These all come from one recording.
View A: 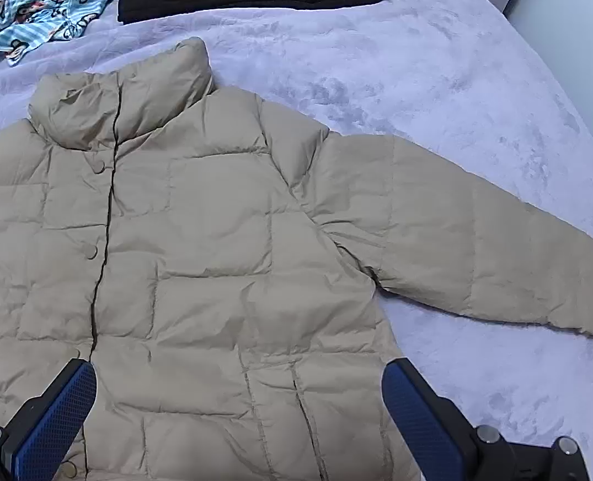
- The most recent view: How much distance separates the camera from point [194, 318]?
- 27.0 centimeters
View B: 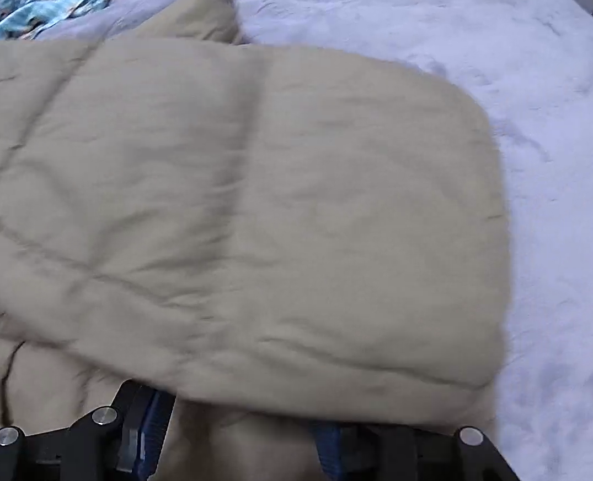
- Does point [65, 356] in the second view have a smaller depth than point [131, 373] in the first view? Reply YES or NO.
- YES
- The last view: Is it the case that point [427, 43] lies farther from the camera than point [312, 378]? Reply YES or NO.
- YES
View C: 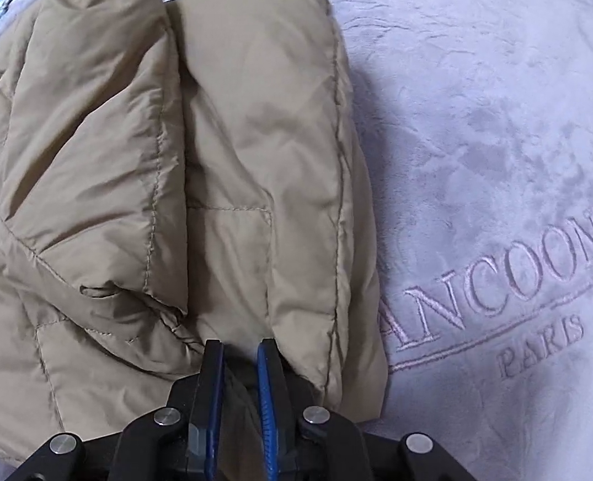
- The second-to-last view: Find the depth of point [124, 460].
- 5.9 centimeters
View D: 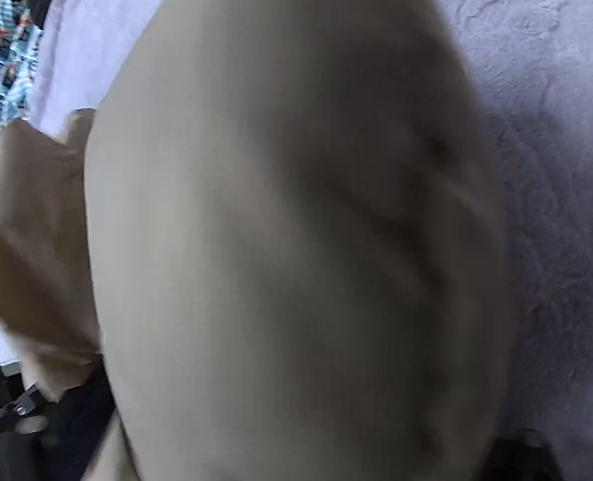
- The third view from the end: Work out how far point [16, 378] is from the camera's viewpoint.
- 12.7 centimeters
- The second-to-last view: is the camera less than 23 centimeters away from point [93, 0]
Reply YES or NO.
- YES
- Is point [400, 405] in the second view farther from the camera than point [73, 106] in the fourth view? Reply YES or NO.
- NO
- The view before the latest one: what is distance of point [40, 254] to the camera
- 9.7 centimeters
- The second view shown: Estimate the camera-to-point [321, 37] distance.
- 26.2 centimeters
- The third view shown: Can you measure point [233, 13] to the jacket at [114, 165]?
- 8.3 centimeters
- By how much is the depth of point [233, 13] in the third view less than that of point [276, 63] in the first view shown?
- 30.0 centimeters
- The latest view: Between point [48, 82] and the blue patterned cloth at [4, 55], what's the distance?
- 38.6 centimeters
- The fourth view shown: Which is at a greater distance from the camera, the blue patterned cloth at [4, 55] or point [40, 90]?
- The blue patterned cloth at [4, 55]
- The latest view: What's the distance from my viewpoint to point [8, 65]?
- 50.0 centimeters
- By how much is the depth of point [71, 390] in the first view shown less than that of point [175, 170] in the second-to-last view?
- 3.5 centimeters
